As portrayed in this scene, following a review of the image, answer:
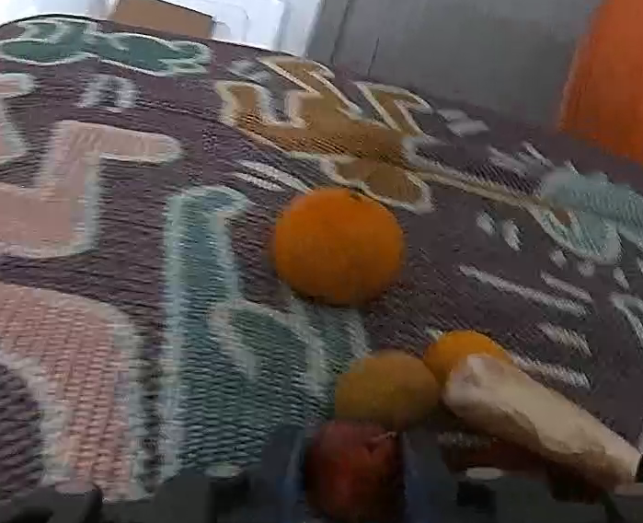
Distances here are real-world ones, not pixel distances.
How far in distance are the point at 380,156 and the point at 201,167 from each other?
0.318 feet

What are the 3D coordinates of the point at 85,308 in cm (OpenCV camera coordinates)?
(-6.8, 1.3, 18.9)

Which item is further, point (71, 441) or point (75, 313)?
point (75, 313)

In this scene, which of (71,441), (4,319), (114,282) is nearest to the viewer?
(71,441)

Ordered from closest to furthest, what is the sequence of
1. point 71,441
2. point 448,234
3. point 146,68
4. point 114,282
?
1. point 71,441
2. point 114,282
3. point 448,234
4. point 146,68

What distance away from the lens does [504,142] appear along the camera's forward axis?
429 millimetres

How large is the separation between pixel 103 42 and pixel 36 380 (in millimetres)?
288

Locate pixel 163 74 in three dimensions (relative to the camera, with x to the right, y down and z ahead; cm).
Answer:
(-8.9, -10.4, 36.6)

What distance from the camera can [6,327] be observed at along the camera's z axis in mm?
173

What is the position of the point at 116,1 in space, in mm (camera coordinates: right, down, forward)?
(-494, -620, 1504)

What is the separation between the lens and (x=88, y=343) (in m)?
0.178

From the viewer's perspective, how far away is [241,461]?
6.36 inches

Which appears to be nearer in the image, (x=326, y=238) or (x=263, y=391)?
(x=263, y=391)

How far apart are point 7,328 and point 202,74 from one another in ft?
0.793

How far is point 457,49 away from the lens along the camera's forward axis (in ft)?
5.338

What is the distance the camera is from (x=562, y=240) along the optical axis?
1.069 feet

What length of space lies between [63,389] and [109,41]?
11.53 inches

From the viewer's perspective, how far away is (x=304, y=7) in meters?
1.566

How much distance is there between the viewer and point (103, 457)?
0.152 meters

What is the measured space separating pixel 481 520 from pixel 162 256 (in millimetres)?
154

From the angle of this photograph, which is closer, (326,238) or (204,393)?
(204,393)

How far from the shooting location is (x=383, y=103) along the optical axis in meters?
0.419

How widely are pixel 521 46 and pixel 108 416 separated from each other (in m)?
1.671
